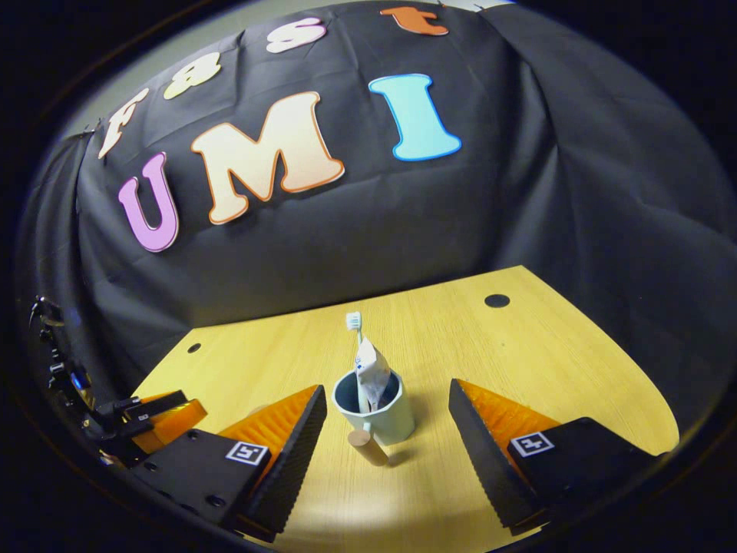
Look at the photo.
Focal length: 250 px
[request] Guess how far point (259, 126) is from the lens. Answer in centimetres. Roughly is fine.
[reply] 47 centimetres.
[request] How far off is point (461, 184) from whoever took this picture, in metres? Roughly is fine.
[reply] 0.53 metres.
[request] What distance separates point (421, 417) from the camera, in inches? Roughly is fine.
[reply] 10 inches.
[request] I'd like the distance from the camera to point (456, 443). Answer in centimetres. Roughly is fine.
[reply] 20 centimetres.
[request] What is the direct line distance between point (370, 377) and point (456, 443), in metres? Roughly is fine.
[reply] 0.15 metres.
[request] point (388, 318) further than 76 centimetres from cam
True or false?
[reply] False.
